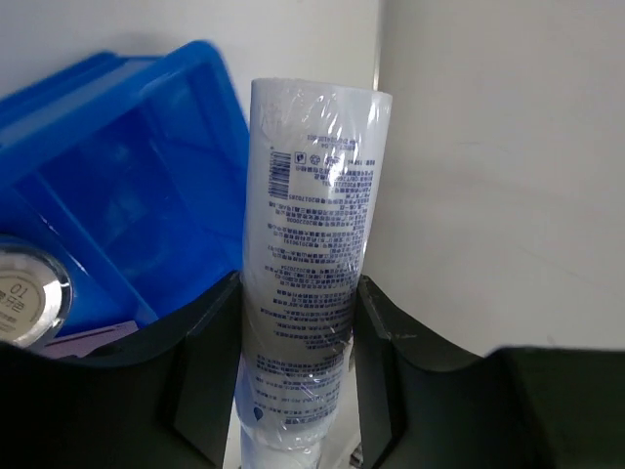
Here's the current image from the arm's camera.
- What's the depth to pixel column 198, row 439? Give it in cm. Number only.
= 9
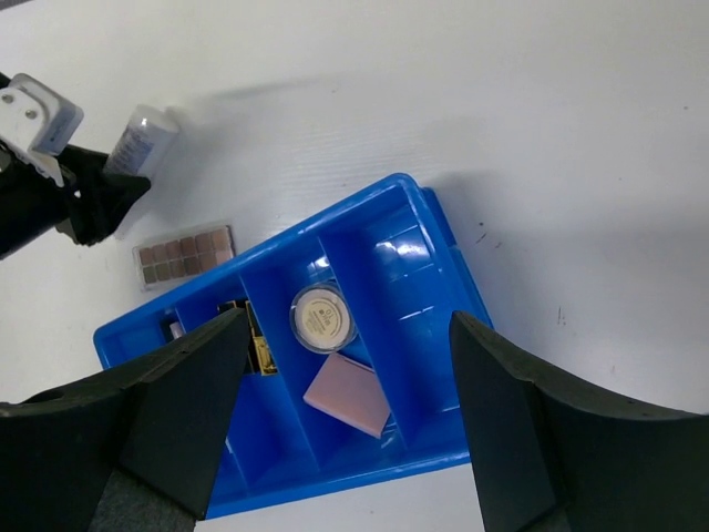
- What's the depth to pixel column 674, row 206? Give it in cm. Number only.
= 30
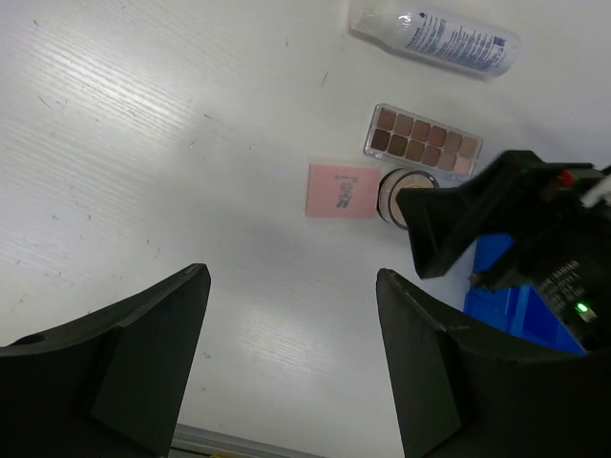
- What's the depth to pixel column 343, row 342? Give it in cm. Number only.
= 42
